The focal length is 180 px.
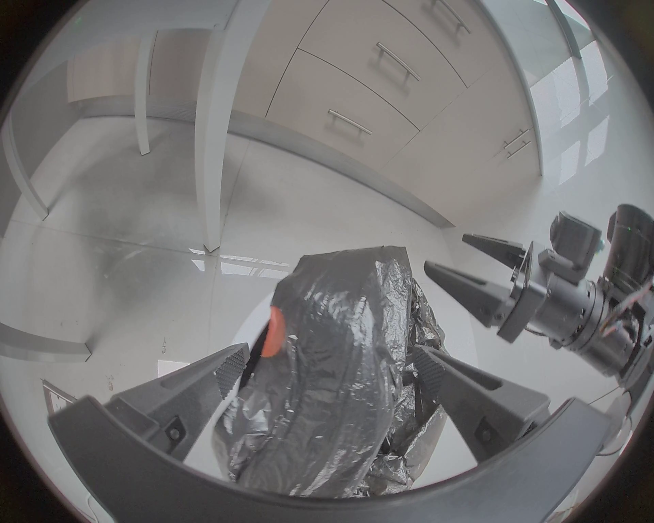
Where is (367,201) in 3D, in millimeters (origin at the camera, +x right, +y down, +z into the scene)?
(169, -253, 711)

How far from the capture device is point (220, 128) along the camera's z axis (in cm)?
12.8

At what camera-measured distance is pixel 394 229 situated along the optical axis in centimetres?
73.7

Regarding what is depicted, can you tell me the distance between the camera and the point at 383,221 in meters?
0.713

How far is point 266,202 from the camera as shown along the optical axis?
441 mm

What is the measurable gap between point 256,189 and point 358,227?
0.350 m

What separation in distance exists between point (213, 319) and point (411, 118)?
0.744m

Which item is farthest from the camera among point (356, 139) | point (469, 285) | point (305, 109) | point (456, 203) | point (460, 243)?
point (460, 243)

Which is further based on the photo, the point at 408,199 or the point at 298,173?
the point at 408,199

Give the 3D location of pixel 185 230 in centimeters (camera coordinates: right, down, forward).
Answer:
(-29.6, -6.5, 30.4)

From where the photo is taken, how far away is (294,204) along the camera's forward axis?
1.608ft

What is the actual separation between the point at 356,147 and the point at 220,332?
25.62 inches

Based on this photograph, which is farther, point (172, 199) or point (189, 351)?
point (172, 199)

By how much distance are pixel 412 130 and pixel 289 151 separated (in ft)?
1.444

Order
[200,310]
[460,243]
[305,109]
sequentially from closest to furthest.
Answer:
1. [200,310]
2. [305,109]
3. [460,243]

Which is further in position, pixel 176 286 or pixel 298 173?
pixel 298 173

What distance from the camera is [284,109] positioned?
39.6 centimetres

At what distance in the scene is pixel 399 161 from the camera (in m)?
0.586

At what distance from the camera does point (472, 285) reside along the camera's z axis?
0.318 feet

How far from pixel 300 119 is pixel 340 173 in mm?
297

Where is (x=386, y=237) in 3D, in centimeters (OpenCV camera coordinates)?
(23.4, -9.5, 67.2)

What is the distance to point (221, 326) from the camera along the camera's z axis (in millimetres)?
279

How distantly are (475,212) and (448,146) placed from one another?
0.609 m
